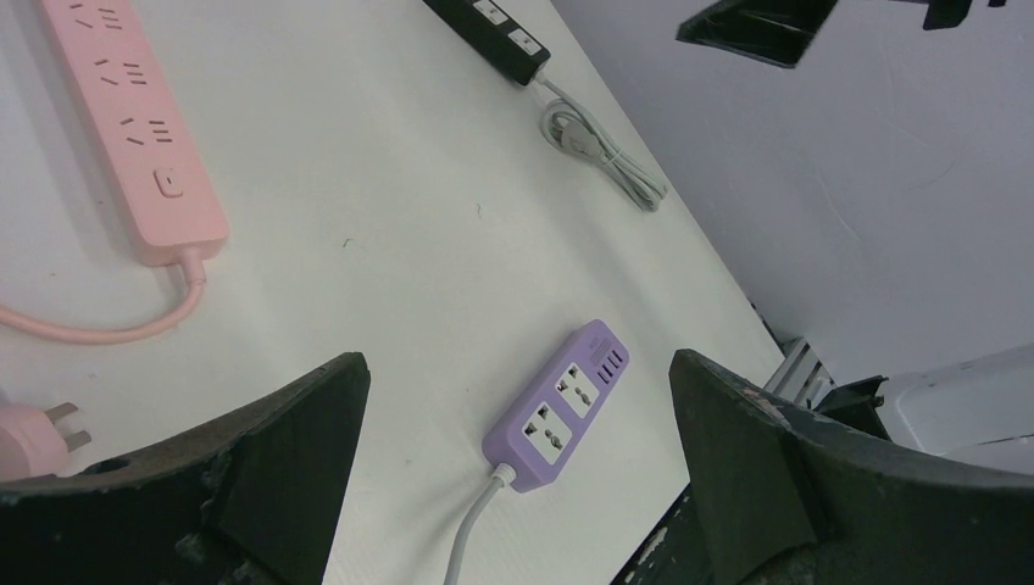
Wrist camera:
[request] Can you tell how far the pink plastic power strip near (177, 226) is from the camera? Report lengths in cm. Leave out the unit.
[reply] 29
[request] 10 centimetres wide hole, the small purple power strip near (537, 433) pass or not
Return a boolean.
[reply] true
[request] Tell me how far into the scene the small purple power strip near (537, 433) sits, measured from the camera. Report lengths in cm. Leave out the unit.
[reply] 36
